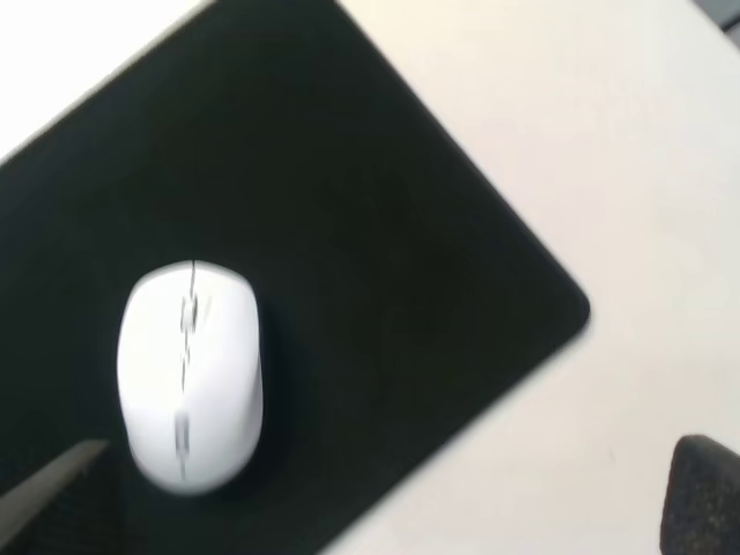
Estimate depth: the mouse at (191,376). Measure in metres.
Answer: 0.301 m.
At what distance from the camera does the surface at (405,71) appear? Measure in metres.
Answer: 0.385 m.
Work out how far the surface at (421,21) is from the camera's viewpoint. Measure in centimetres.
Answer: 39.0 cm.
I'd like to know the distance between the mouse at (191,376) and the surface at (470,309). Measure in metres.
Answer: 0.147 m.
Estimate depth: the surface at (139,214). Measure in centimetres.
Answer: 35.2 cm.
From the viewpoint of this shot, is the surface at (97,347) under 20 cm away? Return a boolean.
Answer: False
